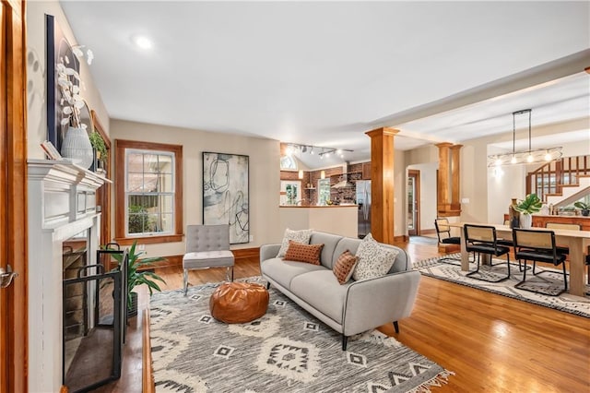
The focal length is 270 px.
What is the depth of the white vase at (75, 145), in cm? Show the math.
Opposite edges: (81, 126), (81, 166)
Physical size ≈ 25.8 cm
Size in pixels = 166 - 126 = 40 px
Distance from the camera = focal length × physical size / size in pixels = 270 × 25.8 / 40 = 174.2 cm
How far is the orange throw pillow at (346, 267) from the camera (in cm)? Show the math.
Opposite edges: (350, 252), (338, 281)
Physical size ≈ 29.4 cm
Size in pixels = √((350 - 338)² + (281 - 252)²) = 31 px
Distance from the camera = focal length × physical size / size in pixels = 270 × 29.4 / 31 = 256.1 cm
